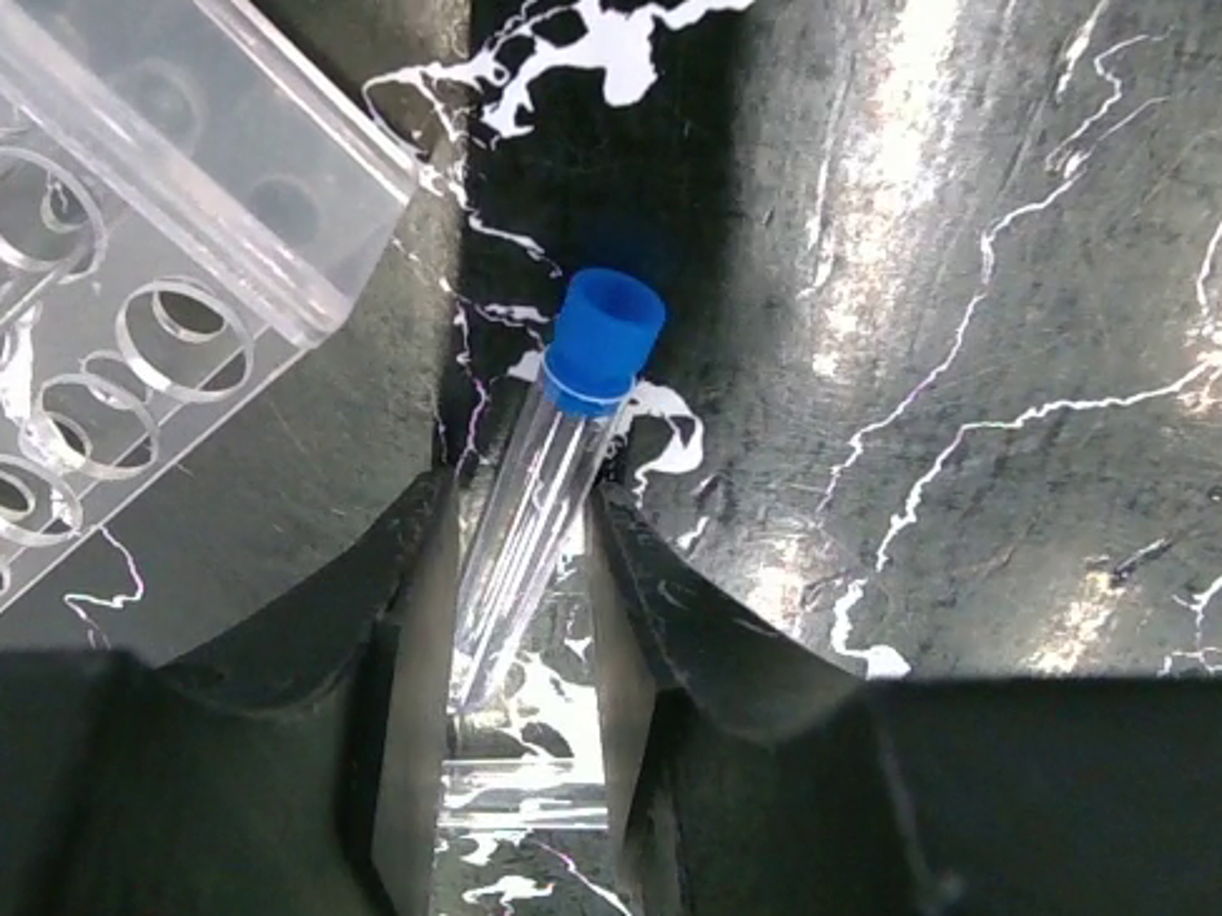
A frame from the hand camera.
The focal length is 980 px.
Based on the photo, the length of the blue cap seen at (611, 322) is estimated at 0.019 m.
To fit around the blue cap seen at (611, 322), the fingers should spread 0.012 m.
